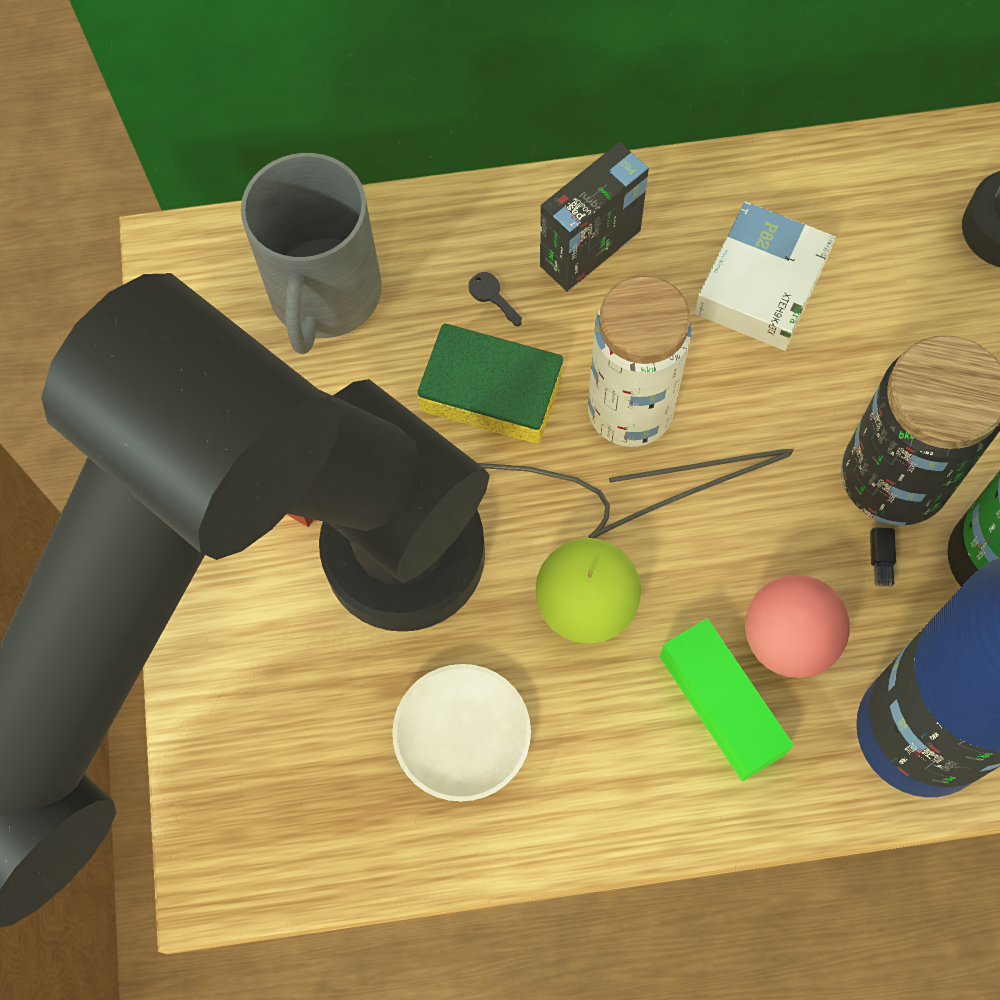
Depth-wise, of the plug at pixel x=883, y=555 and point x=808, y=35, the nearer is the plug at pixel x=883, y=555.
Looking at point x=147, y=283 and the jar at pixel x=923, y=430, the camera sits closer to point x=147, y=283.
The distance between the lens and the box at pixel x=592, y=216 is 39.5 inches.
